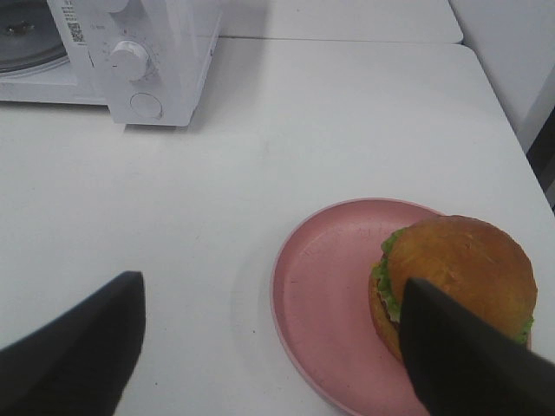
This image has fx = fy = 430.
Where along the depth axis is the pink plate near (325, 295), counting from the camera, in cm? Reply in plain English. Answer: 37.9 centimeters from the camera.
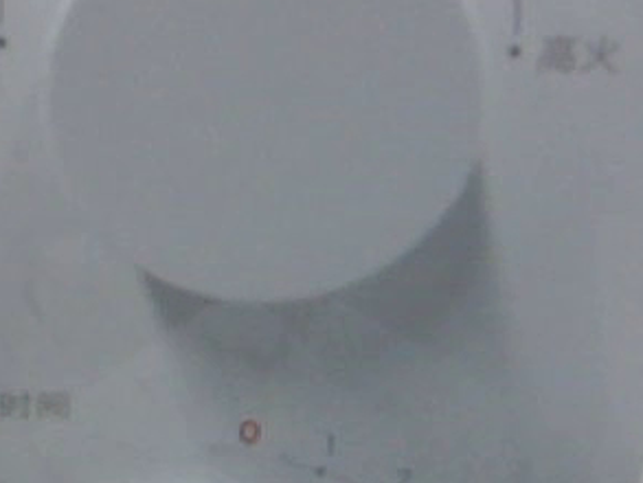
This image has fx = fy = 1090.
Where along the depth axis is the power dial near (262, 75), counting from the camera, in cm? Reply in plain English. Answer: 8.9 centimeters from the camera.
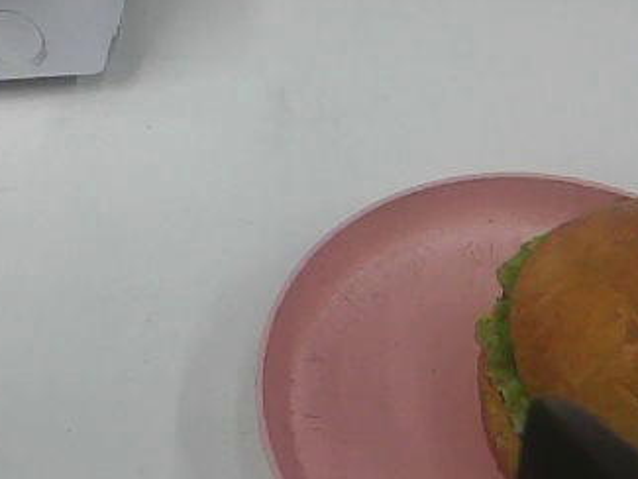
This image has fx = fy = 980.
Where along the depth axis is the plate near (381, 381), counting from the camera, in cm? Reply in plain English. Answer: 40.0 centimeters from the camera.
